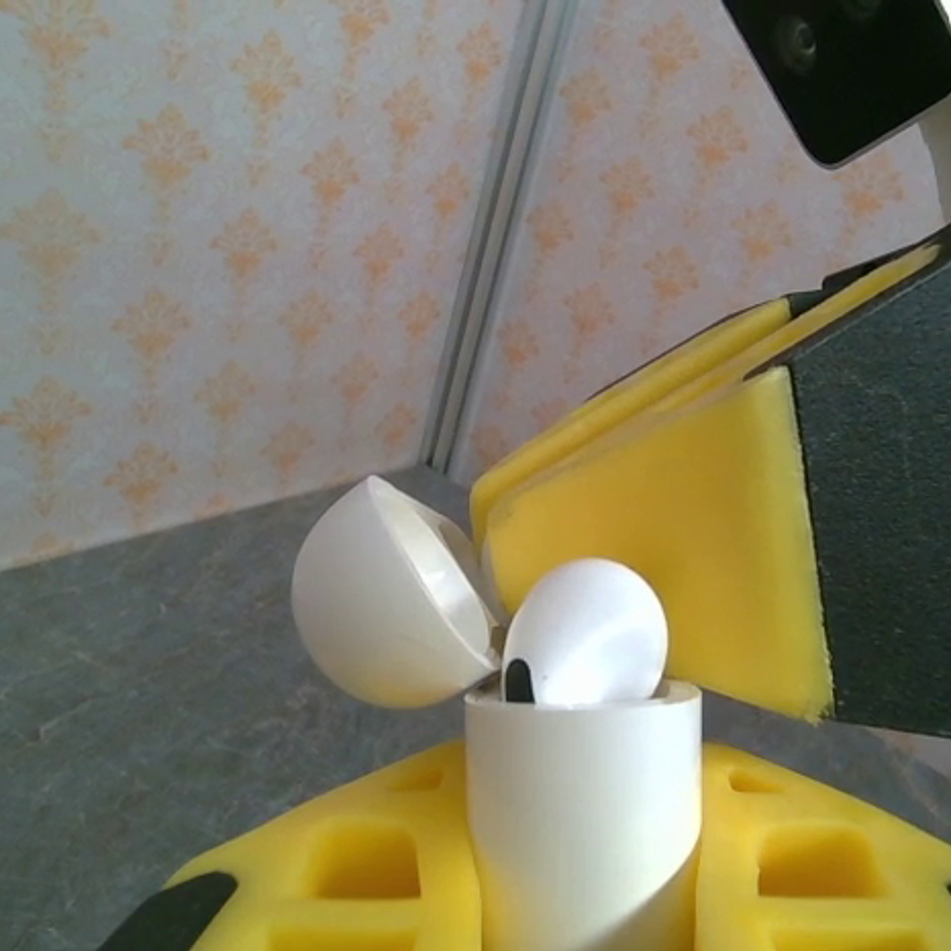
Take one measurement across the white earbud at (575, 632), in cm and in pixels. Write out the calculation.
Real span ≈ 1.4 cm
Edges: (509, 632), (666, 632)
Span in the image = 666 - 509 = 157 px
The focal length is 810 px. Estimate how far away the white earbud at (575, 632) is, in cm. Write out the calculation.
Distance from the camera = focal length × real span / span in the image = 810 × 1.4 / 157 = 7.2 cm
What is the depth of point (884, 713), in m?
0.081
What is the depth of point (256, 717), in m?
0.495
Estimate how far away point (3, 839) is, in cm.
38.0
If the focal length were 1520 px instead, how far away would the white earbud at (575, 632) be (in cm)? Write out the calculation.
Distance from the camera = focal length × real span / span in the image = 1520 × 1.4 / 157 = 13.6 cm
